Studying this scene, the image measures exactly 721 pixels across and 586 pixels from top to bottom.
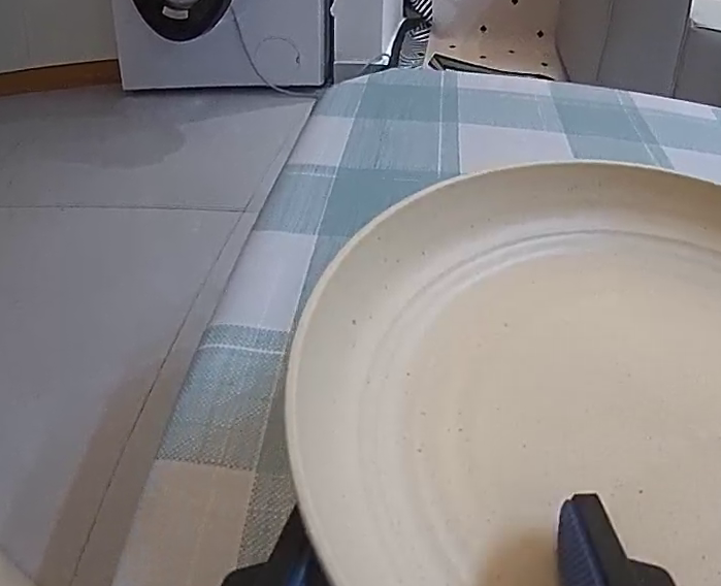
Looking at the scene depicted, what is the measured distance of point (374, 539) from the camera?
4.56 inches

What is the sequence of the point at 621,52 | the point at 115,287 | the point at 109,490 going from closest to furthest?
the point at 109,490 < the point at 115,287 < the point at 621,52

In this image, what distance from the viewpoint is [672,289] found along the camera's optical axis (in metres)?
0.177

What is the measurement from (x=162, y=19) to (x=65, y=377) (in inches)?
38.74

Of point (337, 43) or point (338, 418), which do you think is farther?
point (337, 43)

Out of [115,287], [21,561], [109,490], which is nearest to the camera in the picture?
[21,561]

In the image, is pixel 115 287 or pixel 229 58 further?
pixel 229 58

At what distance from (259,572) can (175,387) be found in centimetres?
84.0

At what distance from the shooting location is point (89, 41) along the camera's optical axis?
68.71 inches

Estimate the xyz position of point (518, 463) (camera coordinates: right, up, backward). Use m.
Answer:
(0.036, -0.039, -0.139)

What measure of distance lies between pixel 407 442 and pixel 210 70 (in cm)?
168.6

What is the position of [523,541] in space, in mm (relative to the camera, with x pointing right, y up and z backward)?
(34, -53, -124)

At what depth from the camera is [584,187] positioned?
19.6cm

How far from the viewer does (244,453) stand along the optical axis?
0.725ft

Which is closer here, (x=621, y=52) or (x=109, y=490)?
(x=109, y=490)

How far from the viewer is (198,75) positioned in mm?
1650

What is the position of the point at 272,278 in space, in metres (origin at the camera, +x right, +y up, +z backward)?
(-0.042, 0.007, -0.300)

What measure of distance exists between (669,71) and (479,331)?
4.494ft

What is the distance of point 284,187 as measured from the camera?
1.207ft

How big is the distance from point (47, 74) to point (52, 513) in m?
1.622

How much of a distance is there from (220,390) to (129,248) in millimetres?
1000

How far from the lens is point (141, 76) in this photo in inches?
65.61

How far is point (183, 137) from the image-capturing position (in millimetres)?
1505
